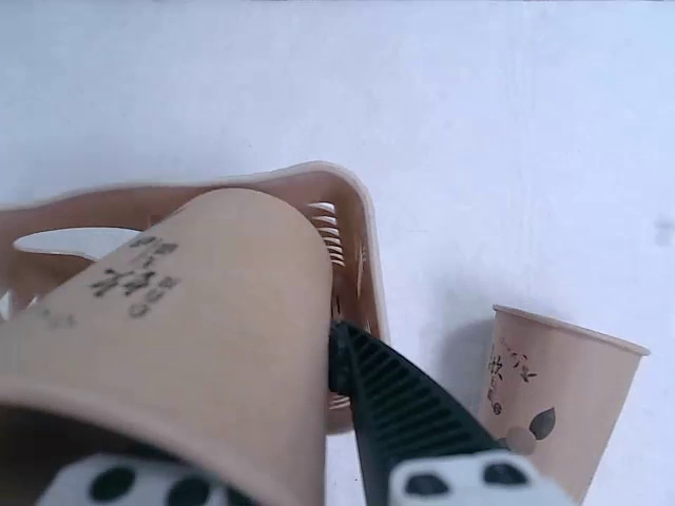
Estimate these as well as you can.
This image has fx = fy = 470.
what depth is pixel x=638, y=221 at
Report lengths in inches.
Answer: 11.6
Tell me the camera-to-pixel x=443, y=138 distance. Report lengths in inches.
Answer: 12.4
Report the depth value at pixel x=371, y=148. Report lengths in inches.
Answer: 12.4
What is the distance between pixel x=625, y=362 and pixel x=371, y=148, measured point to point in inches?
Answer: 7.5
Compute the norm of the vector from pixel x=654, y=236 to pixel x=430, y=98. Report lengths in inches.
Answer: 6.5
